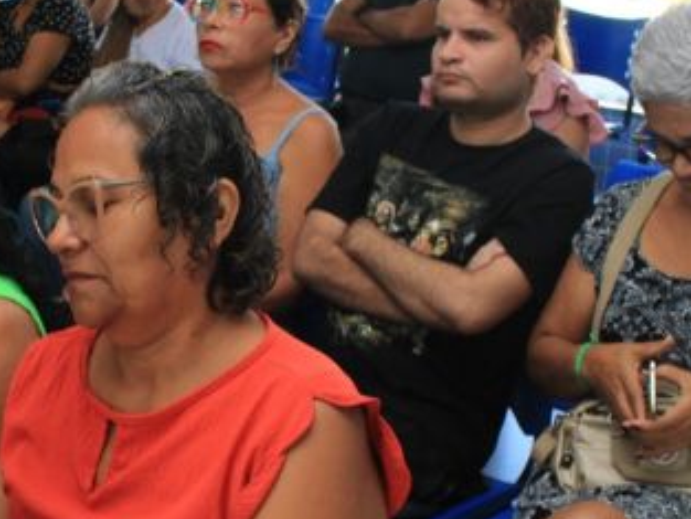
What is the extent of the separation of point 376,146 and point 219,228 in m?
1.15

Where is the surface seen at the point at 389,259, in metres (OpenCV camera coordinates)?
(0.08, 0.00, 2.56)

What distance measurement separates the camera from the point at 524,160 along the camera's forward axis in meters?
2.61

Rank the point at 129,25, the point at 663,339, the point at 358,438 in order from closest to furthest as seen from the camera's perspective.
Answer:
the point at 358,438 < the point at 663,339 < the point at 129,25

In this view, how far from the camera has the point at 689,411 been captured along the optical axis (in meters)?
2.19

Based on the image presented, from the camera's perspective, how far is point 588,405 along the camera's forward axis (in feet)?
7.92

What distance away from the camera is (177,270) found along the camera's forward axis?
160 cm

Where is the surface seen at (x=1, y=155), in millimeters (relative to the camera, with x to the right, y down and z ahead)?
(-1134, -342, 4788)

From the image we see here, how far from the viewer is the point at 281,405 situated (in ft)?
4.97

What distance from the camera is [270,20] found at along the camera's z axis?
3100 mm

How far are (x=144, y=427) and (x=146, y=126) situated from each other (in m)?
0.33

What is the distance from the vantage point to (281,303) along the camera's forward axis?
2.84 metres

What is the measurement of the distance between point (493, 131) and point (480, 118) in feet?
0.12

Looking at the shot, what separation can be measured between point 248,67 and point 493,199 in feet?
2.45

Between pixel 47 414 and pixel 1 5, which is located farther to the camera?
pixel 1 5

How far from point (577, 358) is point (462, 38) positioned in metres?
0.61

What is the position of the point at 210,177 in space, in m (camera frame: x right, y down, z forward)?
(-0.15, -0.09, 1.62)

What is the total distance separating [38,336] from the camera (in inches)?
79.5

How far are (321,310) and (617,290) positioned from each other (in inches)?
25.6

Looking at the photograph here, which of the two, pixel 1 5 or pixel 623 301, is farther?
pixel 1 5

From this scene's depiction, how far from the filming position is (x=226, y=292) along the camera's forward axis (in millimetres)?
1638

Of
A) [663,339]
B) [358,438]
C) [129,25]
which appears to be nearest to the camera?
[358,438]

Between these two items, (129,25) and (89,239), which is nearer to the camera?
(89,239)
